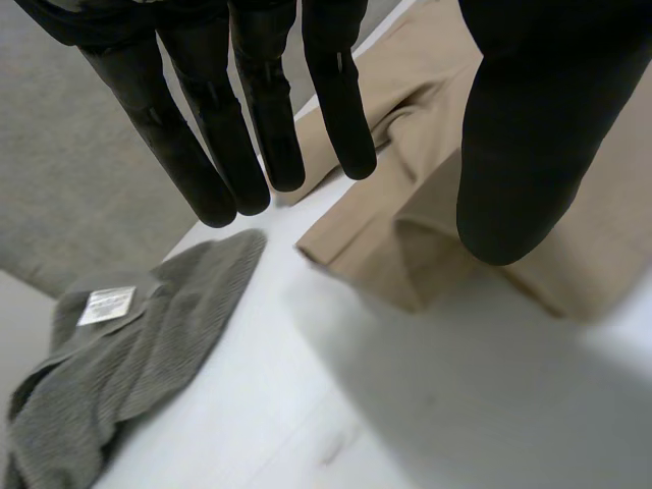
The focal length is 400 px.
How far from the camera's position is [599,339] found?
0.484 feet

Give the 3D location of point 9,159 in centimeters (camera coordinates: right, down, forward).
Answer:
(-46.1, -12.9, 57.5)

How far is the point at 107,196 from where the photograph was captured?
2.098ft

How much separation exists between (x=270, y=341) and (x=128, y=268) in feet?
1.645

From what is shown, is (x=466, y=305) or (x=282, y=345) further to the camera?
(x=282, y=345)

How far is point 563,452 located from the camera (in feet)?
0.434

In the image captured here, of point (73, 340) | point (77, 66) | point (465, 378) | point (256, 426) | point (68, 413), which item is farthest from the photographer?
point (77, 66)

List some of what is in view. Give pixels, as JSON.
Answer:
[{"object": "leg hem", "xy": [408, 269]}]

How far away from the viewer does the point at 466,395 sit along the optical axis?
6.49 inches

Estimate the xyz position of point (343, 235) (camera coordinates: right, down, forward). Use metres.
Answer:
(0.012, -0.008, 0.275)

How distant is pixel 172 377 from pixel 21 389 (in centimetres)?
12.7

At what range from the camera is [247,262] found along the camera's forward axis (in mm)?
380

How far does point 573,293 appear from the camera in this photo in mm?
156

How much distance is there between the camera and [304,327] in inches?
10.57

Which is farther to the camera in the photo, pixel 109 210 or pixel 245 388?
pixel 109 210

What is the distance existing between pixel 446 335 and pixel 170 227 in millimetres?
605

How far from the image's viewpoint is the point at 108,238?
0.659 metres

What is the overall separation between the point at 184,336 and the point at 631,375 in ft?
0.966
